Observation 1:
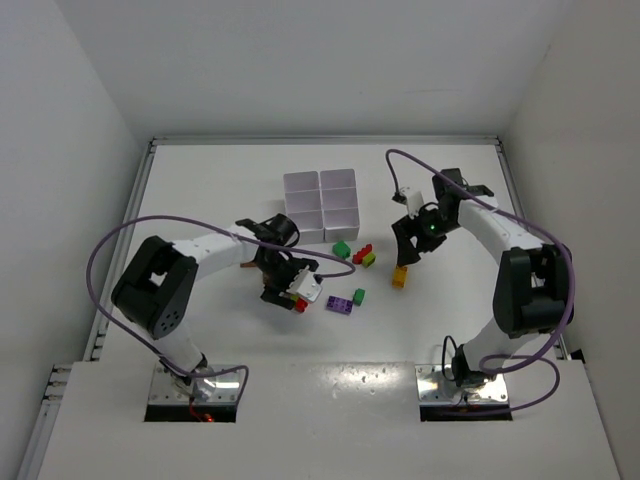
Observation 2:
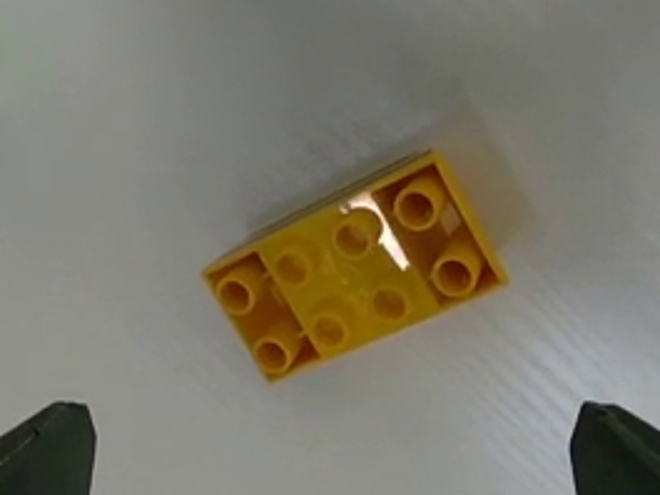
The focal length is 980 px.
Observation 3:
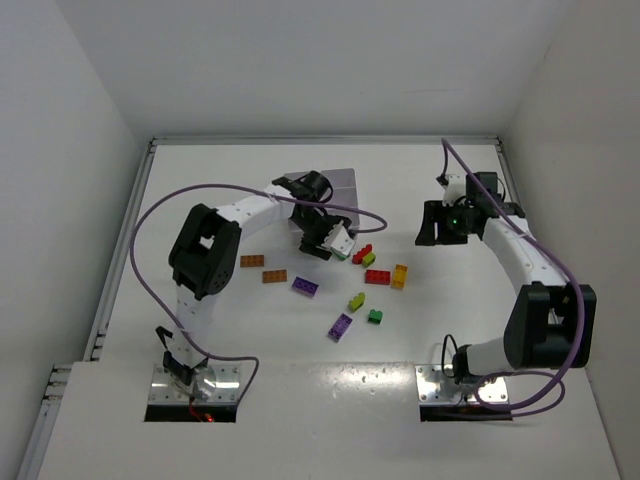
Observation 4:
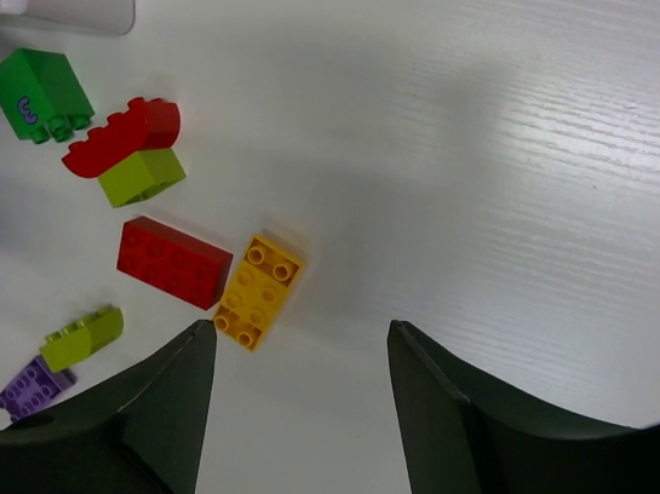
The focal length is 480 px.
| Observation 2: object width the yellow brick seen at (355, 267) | 0.03 m. |
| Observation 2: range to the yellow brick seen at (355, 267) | 0.21 m. |
